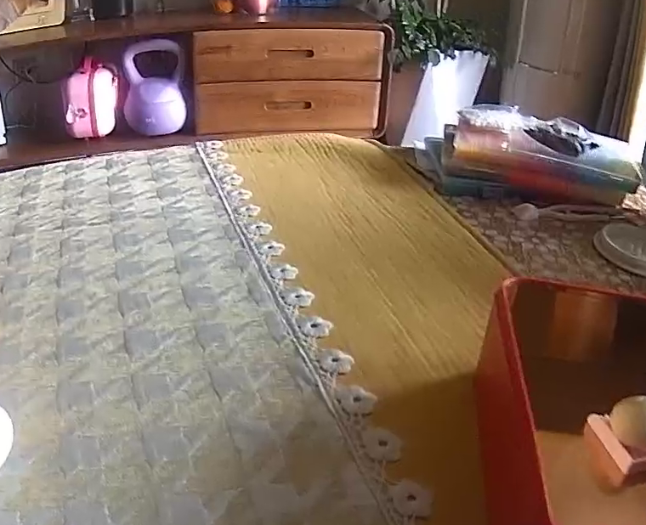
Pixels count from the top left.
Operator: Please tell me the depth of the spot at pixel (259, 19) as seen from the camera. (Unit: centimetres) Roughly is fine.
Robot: 163 centimetres.
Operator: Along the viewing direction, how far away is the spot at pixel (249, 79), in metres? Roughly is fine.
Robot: 1.64 metres.
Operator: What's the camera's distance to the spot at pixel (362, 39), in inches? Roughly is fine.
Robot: 64 inches.
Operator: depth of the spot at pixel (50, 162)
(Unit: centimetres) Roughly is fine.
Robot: 160 centimetres.
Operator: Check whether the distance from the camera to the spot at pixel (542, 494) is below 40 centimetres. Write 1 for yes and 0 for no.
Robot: 1
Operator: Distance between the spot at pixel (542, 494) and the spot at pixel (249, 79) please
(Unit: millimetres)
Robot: 1572 millimetres.
